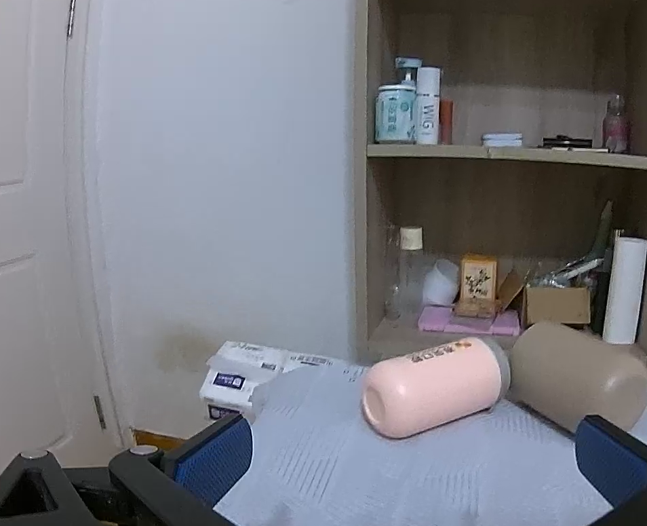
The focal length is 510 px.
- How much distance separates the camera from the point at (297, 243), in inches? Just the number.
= 46.4
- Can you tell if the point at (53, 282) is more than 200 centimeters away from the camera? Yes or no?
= no
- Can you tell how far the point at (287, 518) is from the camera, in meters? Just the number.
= 0.277
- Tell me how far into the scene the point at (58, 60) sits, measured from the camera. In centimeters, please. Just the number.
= 112.8
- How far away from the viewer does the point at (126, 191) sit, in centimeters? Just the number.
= 128.6
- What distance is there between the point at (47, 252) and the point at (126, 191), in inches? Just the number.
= 10.5
